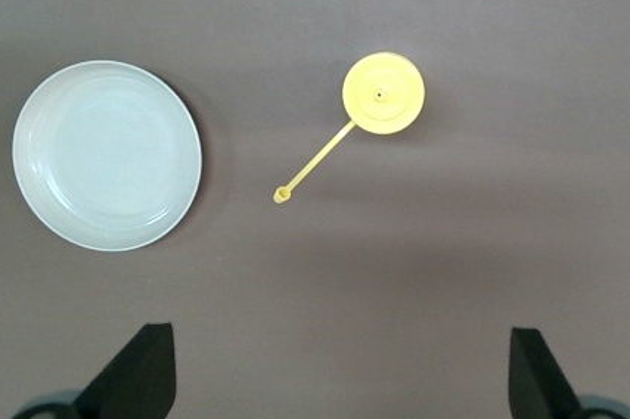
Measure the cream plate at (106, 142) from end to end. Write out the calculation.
Actual size ≈ 19.7 cm
Opposite edges: (38, 87), (175, 223)
Apparent size = sqrt((175 - 38)^2 + (223 - 87)^2) = 193 px
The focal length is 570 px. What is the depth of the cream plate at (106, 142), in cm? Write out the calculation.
Distance = focal length * actual size / apparent size = 570 * 19.7 / 193 = 58.2 cm
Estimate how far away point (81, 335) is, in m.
0.63
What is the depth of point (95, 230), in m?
0.60
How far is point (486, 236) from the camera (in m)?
0.60
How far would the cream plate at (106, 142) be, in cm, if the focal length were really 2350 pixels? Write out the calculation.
Distance = focal length * actual size / apparent size = 2350 * 19.7 / 193 = 239.9 cm
